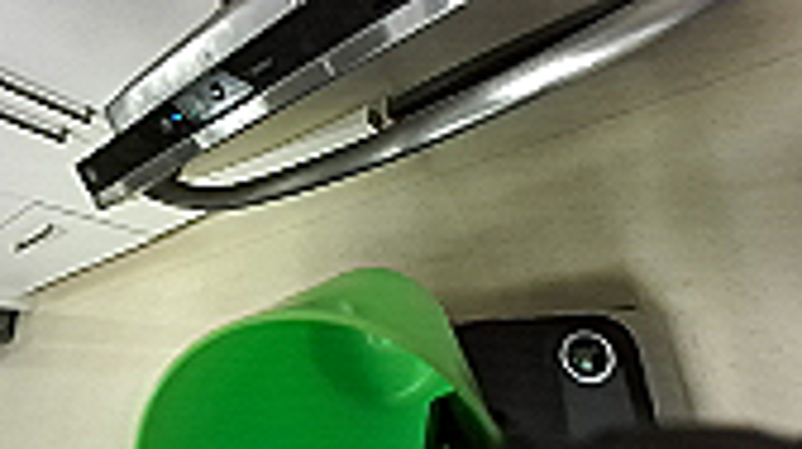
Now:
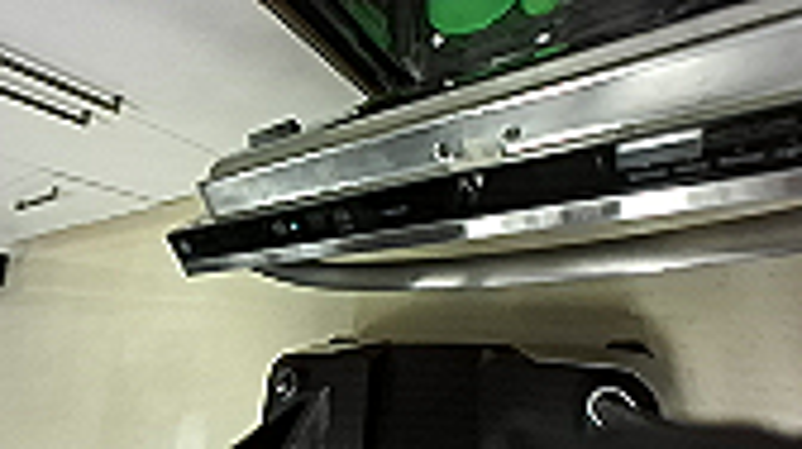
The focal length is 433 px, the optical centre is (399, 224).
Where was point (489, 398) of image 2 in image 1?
hidden
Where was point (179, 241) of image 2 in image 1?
[85, 170]
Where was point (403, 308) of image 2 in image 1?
hidden
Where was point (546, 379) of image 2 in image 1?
[515, 335]
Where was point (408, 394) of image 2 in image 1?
hidden
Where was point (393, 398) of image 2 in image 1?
hidden
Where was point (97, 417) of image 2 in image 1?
out of view
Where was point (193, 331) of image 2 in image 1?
hidden
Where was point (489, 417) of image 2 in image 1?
hidden
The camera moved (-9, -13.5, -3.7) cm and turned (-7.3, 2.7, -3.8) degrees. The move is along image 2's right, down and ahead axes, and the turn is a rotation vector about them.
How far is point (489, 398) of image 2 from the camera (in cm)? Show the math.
In image 1: hidden, so can't triangulate
Depth ≈ 61.7 cm
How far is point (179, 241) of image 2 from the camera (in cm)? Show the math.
In image 1: (85, 170)
Lens distortion: small
Corrected for the turn = (85, 170) rotated by (7.3, -2.7, 3.8) degrees = (50, 87)
Parallax in y = 87 - 241 = -154 px
Pixels from centre = 87 - 224 = -137 px
Depth = (focal length * move down - pixels from centre * move ahead) / parallax = (433 * (-13.5) - (-137) * (-3.7)) / (-154) = (-5845.5 - 506.9) / (-154) = -6352.4 / (-154) = 41.2 cm
